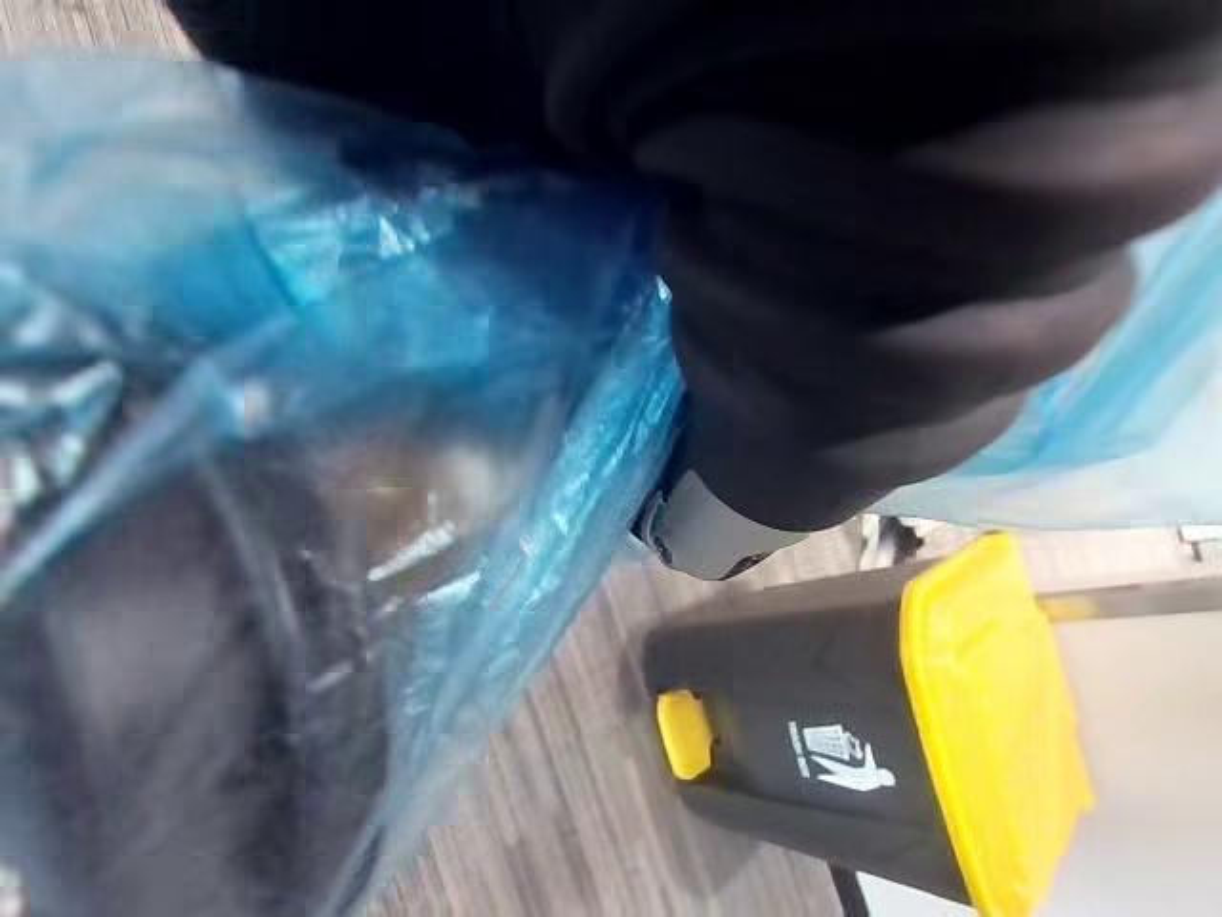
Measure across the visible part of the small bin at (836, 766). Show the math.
Actual size ≈ 53.1 cm
Endpoints: (685, 804), (1072, 708)
Size in the image = √((1072 - 685)² + (804 - 708)²) = 399 px
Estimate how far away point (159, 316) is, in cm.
11.6
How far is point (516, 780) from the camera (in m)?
0.709
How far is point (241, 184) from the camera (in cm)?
11.4
